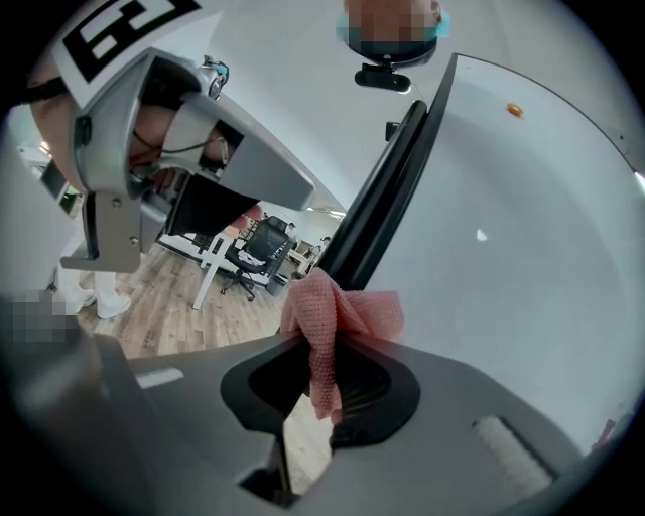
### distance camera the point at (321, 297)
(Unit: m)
0.09 m.

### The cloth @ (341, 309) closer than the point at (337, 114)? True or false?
True.

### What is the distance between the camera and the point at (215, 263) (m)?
1.06 m.

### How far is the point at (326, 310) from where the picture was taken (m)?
0.09 m.

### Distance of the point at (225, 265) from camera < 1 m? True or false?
False.

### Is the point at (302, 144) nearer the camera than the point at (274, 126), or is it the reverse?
The point at (274, 126).

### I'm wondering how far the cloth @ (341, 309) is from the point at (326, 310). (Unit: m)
0.01 m.

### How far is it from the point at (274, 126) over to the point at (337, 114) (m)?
1.23 m.

